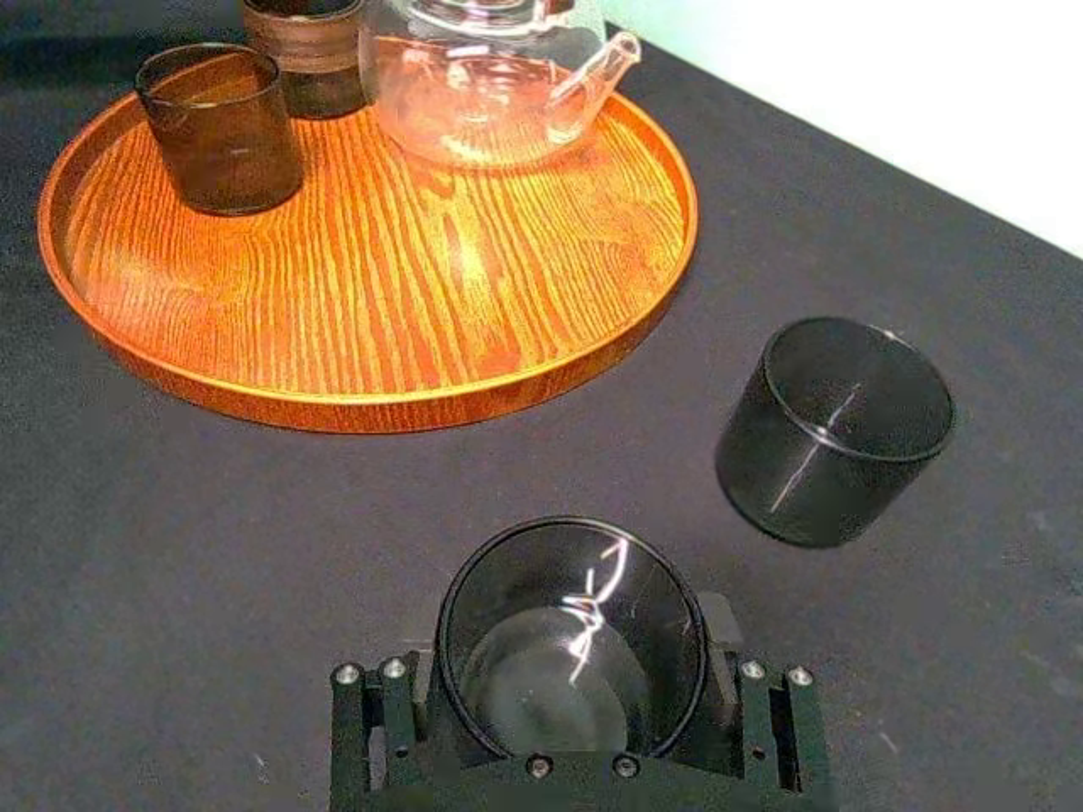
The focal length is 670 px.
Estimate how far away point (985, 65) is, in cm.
38.0
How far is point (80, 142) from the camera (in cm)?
34.8
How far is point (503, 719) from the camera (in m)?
0.181
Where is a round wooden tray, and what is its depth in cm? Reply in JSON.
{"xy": [412, 296], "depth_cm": 31.3}
